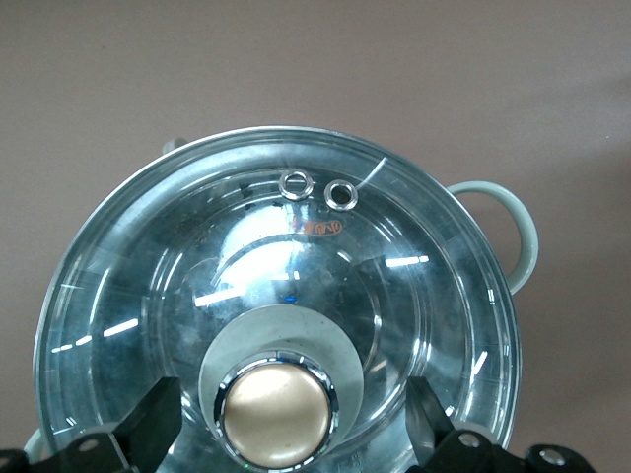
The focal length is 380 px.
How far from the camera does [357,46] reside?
0.333 metres

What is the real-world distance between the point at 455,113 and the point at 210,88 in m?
0.214

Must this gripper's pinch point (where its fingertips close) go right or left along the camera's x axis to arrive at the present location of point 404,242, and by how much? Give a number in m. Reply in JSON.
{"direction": "right", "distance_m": 0.060}

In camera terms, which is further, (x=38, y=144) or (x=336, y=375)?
(x=38, y=144)

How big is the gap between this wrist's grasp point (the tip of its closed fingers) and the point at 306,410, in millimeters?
22

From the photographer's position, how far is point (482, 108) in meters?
0.337

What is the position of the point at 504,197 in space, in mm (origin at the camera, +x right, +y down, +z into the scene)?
(107, -25, 219)

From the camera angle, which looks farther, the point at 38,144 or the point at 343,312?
the point at 38,144

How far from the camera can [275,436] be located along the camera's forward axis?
0.142m

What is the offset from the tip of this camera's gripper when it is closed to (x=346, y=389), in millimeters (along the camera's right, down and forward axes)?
(22, 2, 1)

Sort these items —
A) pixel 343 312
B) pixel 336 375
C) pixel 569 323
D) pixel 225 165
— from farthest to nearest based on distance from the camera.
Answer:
1. pixel 569 323
2. pixel 343 312
3. pixel 225 165
4. pixel 336 375

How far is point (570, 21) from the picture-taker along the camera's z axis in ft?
1.119

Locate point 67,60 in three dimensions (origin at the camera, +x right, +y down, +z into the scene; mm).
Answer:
(-213, -153, 322)

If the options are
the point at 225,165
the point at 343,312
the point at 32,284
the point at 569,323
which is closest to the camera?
the point at 225,165

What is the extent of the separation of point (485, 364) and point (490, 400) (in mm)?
20

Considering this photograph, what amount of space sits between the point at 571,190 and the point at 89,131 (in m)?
0.425

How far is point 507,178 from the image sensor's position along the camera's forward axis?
338 mm

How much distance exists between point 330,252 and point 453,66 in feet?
0.738

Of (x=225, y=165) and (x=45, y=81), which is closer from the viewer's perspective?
(x=225, y=165)

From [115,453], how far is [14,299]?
0.976 feet

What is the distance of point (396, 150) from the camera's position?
13.12 inches

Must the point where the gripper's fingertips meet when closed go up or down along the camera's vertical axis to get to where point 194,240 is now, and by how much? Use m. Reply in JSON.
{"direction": "up", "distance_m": 0.062}

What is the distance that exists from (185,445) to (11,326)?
0.219 meters

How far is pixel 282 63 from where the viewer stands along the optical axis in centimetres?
33.0

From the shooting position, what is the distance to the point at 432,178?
20.0cm

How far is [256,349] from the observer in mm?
161

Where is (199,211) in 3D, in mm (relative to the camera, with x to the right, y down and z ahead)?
(-66, -16, 212)
